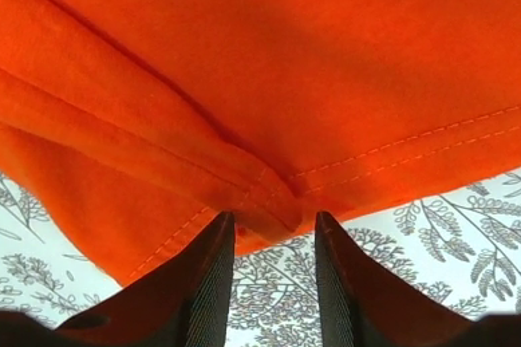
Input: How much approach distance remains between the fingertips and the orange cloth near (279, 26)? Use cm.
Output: 2.1 centimeters in the pointing direction.
